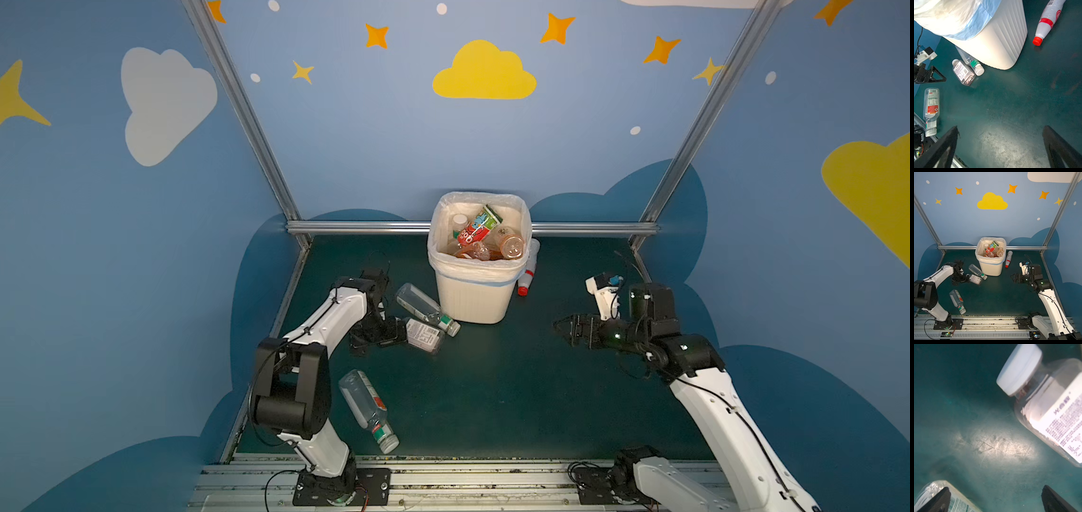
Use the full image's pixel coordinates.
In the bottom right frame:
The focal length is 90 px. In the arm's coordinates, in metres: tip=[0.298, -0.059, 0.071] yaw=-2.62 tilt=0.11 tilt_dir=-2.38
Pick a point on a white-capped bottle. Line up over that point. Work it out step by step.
White-capped bottle: at (1065, 419)
Going straight down, the gripper lands at: (989, 451)
Gap right in the picture: about 0.072 m
Gap up in the picture: about 0.061 m
Picture right, in the arm's axes = (cos(yaw), sin(yaw)) = (cos(-2.62), sin(-2.62)) = (-0.867, -0.498)
Picture up, in the arm's axes = (-sin(yaw), cos(yaw)) = (0.498, -0.867)
Move = gap right * picture right + gap up * picture up = 0.072 * (-0.867, -0.498) + 0.061 * (0.498, -0.867) = (-0.032, -0.089) m
New position = tip + move = (0.298, -0.059) + (-0.032, -0.089) = (0.266, -0.148) m
Length of the move = sqrt((-0.032)^2 + (-0.089)^2) = 0.095 m
Lined up to begin with (within 0.02 m)? 0.095 >= 0.02, so no
